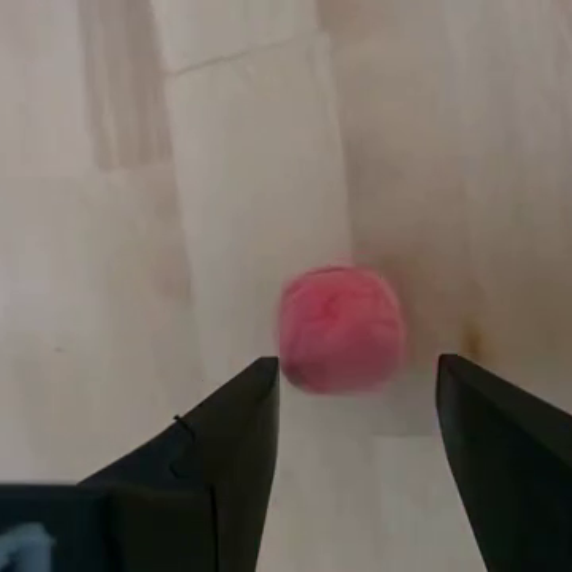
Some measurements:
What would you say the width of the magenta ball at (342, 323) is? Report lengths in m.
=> 0.03
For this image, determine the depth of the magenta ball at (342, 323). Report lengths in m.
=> 0.11
